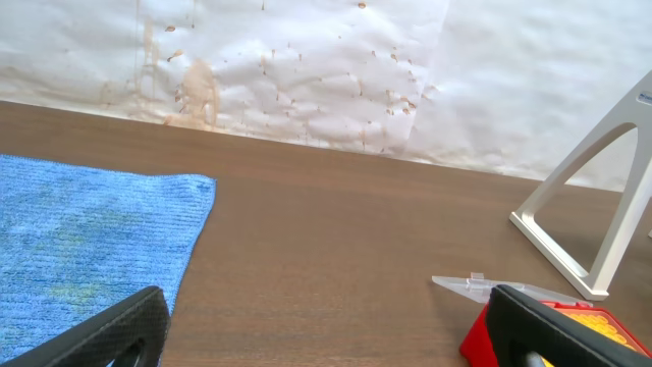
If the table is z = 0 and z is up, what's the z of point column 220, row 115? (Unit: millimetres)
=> It's 28 millimetres up.
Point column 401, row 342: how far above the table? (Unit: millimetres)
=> It's 0 millimetres up.
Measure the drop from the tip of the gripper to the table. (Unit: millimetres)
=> The tips are 172 millimetres up.
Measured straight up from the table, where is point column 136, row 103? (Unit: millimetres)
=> Its height is 28 millimetres.
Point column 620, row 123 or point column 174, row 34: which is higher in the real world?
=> It's point column 620, row 123.
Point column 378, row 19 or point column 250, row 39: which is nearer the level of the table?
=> Point column 250, row 39 is lower.
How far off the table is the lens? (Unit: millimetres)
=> The camera is at 250 millimetres.
